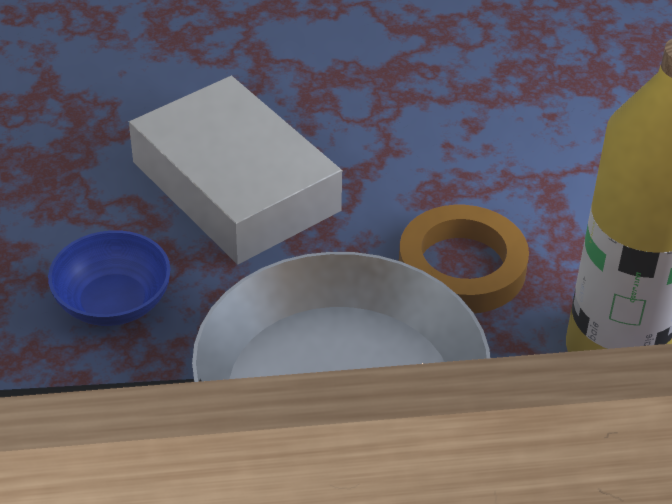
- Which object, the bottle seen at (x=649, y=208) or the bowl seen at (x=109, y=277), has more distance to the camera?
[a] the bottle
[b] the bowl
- [b]
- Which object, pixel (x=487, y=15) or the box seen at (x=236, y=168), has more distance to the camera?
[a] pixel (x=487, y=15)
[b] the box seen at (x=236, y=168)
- [a]
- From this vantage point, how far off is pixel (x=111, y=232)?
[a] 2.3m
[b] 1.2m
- [b]
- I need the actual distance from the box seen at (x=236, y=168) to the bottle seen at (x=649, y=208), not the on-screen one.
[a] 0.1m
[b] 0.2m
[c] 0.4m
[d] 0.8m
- [c]
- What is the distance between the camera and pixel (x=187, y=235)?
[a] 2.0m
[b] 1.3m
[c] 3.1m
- [b]
